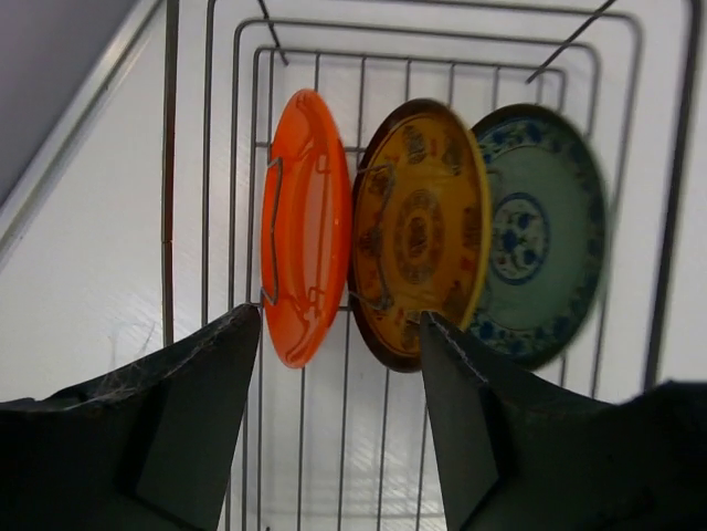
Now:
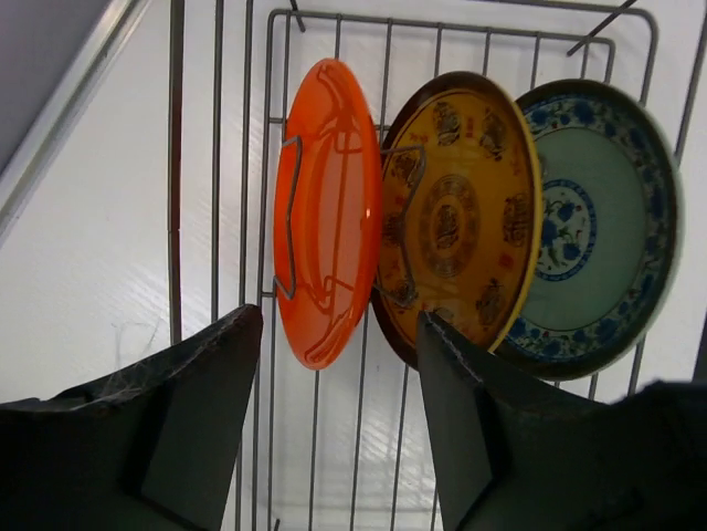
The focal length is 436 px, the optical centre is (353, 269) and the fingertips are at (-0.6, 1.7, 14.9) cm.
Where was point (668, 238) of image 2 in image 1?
[603, 236]
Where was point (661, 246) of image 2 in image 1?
[598, 247]
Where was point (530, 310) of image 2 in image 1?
[496, 312]
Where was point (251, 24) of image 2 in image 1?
[238, 60]
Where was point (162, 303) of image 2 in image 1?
[155, 314]
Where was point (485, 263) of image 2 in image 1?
[449, 268]
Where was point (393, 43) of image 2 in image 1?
[368, 75]
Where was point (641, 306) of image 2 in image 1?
[585, 302]
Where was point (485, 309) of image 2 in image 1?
[450, 309]
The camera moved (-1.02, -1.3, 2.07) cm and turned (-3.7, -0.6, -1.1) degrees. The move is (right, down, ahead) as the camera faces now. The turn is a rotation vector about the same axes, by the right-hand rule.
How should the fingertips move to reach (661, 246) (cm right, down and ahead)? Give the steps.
In image 1: (598, 247)
Lens distortion: small
With the camera's turn undone = (598, 247) rotated by (3.7, 0.6, 1.1) degrees = (606, 223)
Parallax in x = 606 - 661 = -55 px
Pixels from centre = 606 - 353 = 253 px
Depth = (focal length * move right - pixels from centre * move ahead) / parallax = (436 * (-1.02) - 253 * 2.07) / (-55) = (-444.72 - 523.71) / (-55) = -968.43 / (-55) = 17.6 cm
Right of the camera: about 12.6 cm
Down from the camera: about -1.0 cm
From the fingertips = (right, down, depth) - fingertips = (12.6, -1.0, 17.6) - (-0.6, 1.7, 14.9) = (13.2, -2.7, 2.7) cm
Would the fingertips close on that exact spot? no
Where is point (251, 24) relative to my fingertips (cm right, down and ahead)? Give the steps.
In image 1: (238, 60)
Lens distortion: small
With the camera's turn undone = (238, 60) rotated by (3.7, 0.6, 1.1) degrees = (243, 23)
Parallax in x = 243 - 251 = -8 px, too small to triangulate
Depth: about 27.2 cm
Right of the camera: about -6.5 cm
Down from the camera: about -15.5 cm
From the fingertips = (right, down, depth) - fingertips = (-6.5, -15.5, 27.2) - (-0.6, 1.7, 14.9) = (-5.9, -17.2, 12.3) cm
Would the fingertips close on that exact spot? no
